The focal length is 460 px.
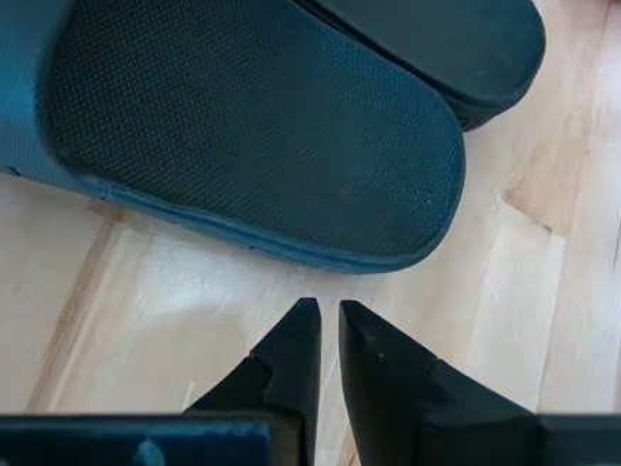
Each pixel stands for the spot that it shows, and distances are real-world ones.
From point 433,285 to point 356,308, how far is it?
0.097 meters

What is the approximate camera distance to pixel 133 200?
0.116 metres

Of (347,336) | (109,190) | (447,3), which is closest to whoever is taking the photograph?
(347,336)

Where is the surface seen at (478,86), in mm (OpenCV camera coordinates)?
(62, -54, 174)

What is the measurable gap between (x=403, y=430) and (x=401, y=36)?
14.2cm

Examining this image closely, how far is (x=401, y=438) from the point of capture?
64mm

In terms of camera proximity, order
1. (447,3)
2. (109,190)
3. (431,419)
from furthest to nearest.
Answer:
(447,3) > (109,190) > (431,419)

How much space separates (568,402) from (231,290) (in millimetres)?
162

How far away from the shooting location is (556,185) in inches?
8.97

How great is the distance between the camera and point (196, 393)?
144mm

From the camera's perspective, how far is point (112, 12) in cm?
12.0

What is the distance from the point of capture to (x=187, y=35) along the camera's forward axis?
13.1 cm

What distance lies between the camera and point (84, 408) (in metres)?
0.131

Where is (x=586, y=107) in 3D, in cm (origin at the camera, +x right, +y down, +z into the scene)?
(14.3, -6.5, 24.7)

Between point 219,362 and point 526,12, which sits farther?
point 526,12

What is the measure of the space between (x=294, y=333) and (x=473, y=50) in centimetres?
14.2

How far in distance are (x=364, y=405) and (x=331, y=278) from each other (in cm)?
9.1

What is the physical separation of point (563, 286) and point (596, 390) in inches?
1.98

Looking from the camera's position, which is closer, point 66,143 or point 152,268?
point 66,143

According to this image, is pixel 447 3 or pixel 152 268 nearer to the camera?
pixel 152 268

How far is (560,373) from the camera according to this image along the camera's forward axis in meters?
0.210

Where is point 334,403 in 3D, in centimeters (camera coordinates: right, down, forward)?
(0.8, 6.1, 16.4)

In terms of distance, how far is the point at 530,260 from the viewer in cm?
21.3
